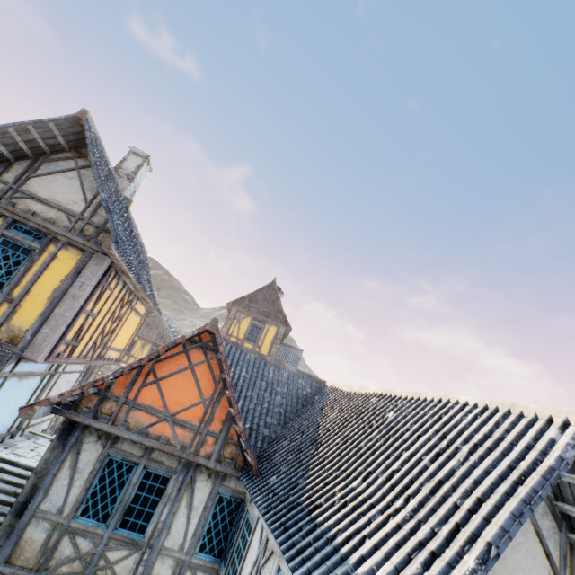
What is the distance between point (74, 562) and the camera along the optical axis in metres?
5.96

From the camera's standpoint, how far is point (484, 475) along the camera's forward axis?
3.50 metres

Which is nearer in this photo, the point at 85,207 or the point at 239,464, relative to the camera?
the point at 239,464

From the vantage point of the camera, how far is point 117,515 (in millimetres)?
6332

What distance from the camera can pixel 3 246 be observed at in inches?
285

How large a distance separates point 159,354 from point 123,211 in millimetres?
6837

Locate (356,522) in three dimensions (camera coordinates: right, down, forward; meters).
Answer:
(0.91, 3.11, 3.80)

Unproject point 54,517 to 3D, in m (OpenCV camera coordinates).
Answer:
(-4.89, 4.82, 6.03)

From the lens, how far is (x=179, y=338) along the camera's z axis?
6.46m

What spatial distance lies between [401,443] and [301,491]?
74.9 inches

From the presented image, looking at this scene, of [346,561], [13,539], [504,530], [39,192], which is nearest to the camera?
[504,530]

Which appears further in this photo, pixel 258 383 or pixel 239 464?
pixel 258 383

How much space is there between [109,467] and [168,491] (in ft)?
4.78

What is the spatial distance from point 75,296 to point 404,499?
8.33 m

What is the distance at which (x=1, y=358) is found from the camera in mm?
6578

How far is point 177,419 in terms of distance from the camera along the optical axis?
668 cm

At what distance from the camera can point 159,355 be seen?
260 inches

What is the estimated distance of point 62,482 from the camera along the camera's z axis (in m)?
6.23

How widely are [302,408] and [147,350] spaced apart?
23.6m

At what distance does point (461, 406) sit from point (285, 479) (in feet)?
11.6

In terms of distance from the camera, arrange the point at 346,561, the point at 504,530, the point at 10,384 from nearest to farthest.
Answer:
the point at 504,530 < the point at 346,561 < the point at 10,384

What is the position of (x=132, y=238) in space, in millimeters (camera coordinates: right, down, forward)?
(-6401, -2022, 11875)

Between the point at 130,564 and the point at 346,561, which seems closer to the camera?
the point at 346,561
